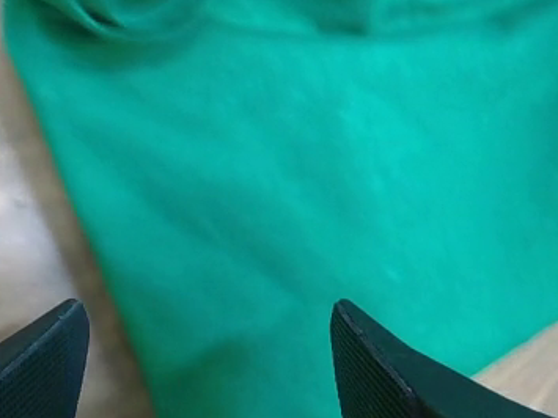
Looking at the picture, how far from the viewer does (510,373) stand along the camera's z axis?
25.1 centimetres

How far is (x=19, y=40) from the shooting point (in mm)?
155

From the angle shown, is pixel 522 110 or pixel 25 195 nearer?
pixel 25 195

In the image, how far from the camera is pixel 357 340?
0.119 metres

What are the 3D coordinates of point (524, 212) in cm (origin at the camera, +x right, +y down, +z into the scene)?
(8.9, 0.2, 23.1)

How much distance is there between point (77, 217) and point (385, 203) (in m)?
0.095

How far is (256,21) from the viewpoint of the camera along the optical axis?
0.605 feet

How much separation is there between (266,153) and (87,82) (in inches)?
2.11

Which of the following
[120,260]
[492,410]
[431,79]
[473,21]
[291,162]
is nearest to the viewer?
[492,410]

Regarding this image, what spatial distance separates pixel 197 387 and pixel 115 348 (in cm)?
2.8

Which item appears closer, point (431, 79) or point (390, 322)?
point (390, 322)

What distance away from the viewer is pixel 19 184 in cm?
16.7

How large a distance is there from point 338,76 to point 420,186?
4.5 centimetres

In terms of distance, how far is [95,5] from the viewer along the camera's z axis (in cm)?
13.9

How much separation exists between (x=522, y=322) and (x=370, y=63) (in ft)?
0.342

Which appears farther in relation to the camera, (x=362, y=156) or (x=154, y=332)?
(x=362, y=156)

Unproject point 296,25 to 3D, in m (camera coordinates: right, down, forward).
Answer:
(0.005, -0.056, 0.192)

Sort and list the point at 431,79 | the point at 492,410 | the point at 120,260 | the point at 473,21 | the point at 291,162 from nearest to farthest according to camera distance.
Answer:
the point at 492,410 → the point at 120,260 → the point at 291,162 → the point at 431,79 → the point at 473,21

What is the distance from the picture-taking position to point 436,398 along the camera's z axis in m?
0.086

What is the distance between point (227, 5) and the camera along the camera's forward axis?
0.589 feet

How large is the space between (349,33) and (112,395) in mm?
134

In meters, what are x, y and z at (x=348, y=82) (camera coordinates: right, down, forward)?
(0.021, -0.040, 0.198)

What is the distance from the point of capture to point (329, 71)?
195mm
